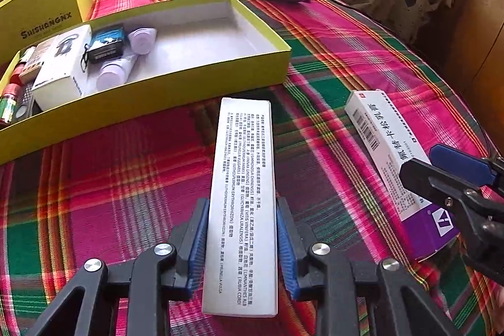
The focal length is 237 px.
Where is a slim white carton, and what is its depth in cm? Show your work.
Location: (243, 203)
Endpoints: (210, 206), (276, 210)
Apparent size = √((276 − 210)² + (210 − 206)²) = 66 px
True size ≈ 3.1 cm
Distance = focal length × true size / apparent size = 237 × 3.1 / 66 = 11.1 cm
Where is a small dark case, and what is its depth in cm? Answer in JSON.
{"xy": [108, 49], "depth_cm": 19.3}
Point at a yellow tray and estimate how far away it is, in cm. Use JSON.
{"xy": [152, 99], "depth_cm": 15.5}
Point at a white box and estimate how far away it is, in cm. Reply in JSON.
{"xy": [59, 72], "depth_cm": 14.4}
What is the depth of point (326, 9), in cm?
34.2
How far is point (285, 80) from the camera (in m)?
0.20
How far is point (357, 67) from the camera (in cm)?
23.1
